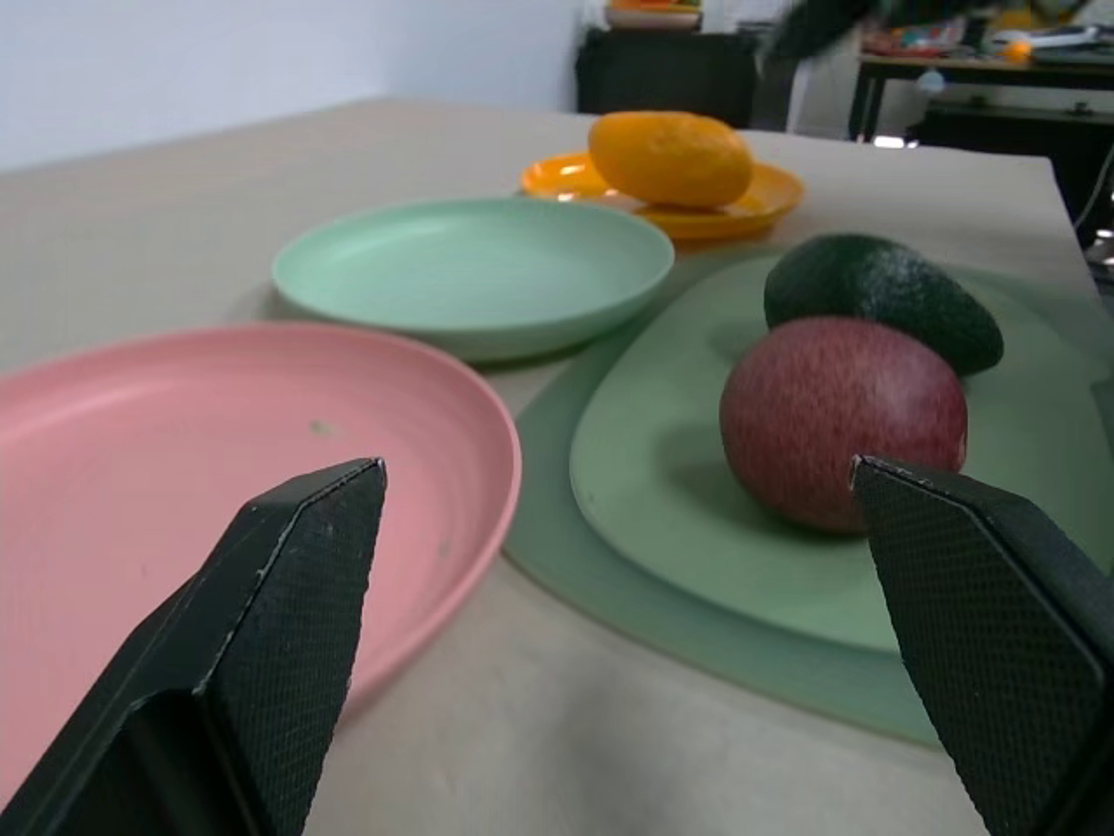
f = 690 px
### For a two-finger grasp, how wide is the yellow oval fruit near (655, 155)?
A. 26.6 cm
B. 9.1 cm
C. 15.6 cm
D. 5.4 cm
D

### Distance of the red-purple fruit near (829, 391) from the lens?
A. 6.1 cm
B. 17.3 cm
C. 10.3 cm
B

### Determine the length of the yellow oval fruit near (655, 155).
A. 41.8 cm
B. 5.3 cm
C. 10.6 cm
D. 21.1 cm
C

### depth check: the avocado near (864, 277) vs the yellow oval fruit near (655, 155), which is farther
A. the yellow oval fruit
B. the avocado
A

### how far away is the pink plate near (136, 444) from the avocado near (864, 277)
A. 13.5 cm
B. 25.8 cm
B

